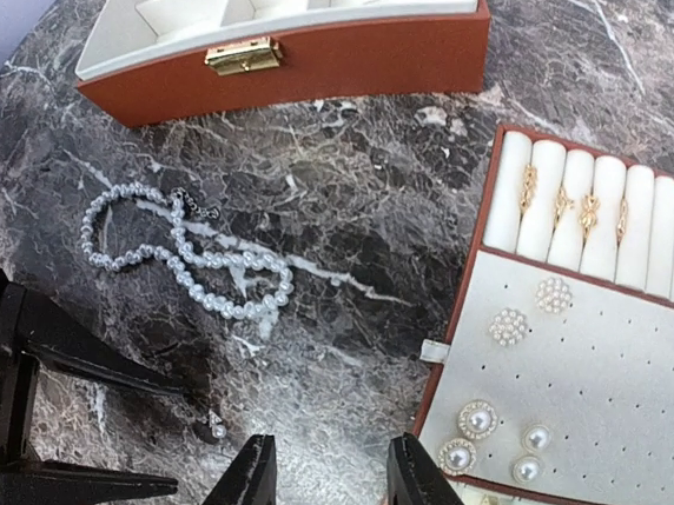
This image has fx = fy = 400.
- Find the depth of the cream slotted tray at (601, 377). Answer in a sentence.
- That's 13 centimetres.
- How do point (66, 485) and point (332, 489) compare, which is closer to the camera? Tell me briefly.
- Looks like point (66, 485).
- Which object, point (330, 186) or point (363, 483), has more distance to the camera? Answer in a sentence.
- Point (330, 186) is the more distant one.
